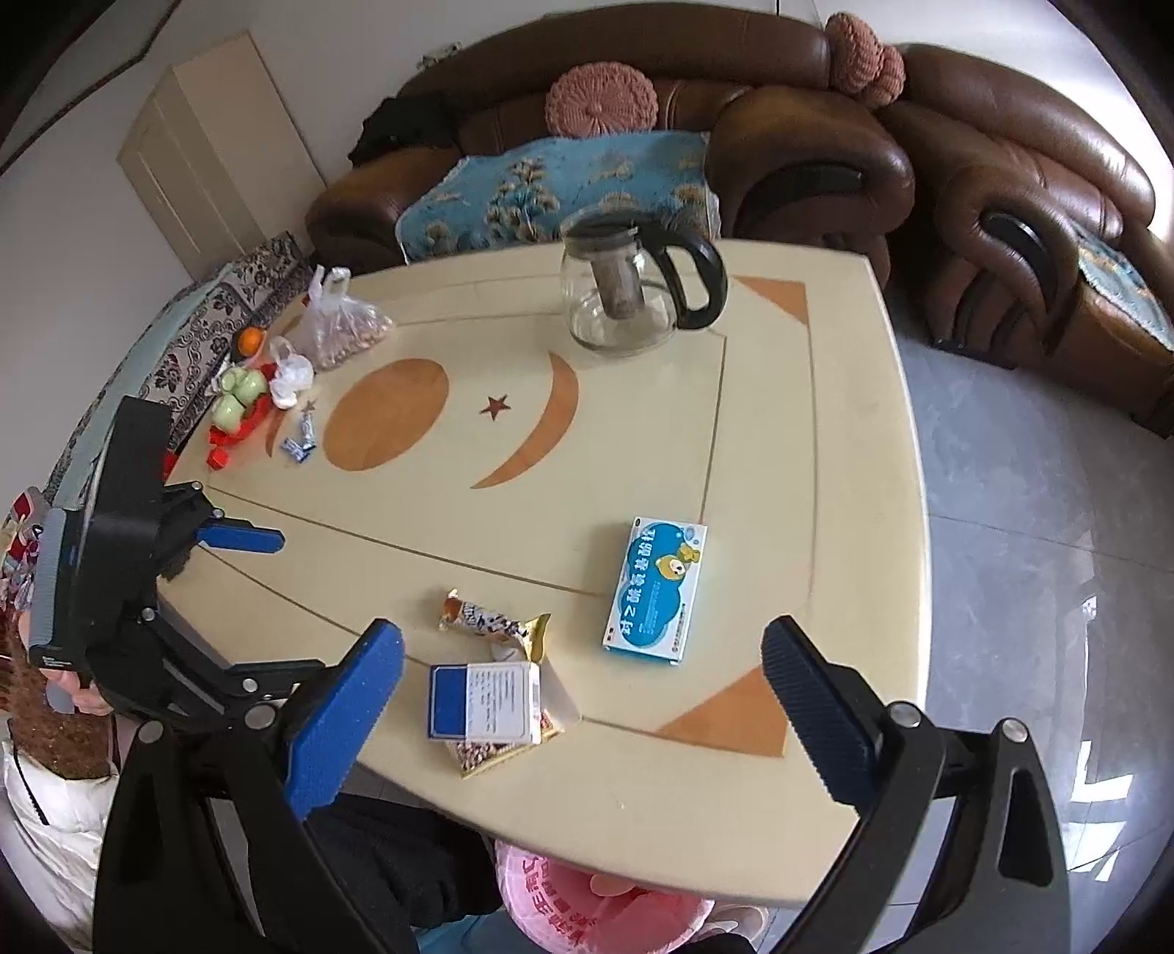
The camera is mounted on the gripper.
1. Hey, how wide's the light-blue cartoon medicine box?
0.059m
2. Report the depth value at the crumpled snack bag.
0.293m
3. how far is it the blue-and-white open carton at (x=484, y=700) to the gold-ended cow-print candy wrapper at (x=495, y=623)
0.063m
